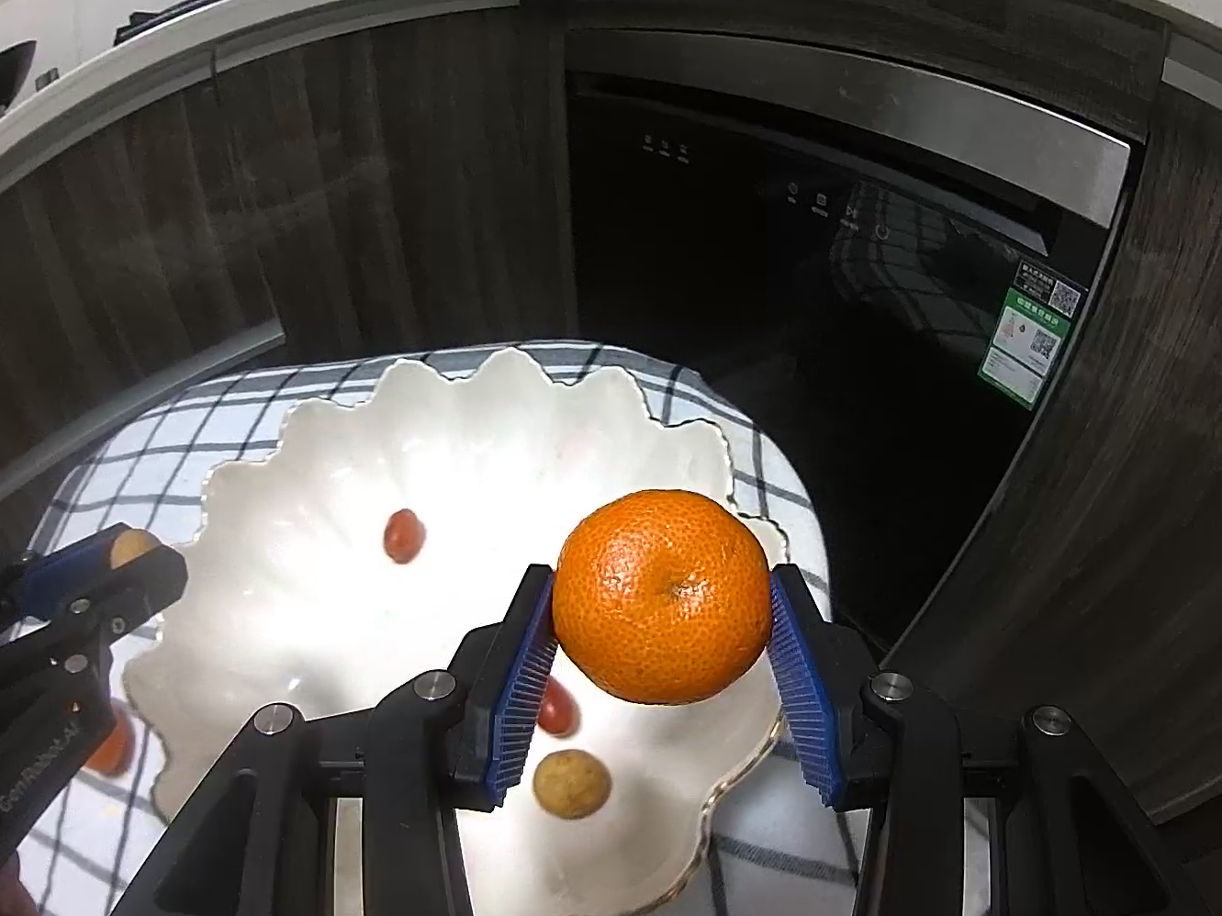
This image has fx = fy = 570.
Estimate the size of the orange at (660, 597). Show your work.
Actual size ≈ 4.3 cm
Edges: (552, 597), (769, 597)
Size in pixels = 769 - 552 = 217 px
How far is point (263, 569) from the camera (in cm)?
23.3
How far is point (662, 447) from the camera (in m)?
0.256
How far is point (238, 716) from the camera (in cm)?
17.4
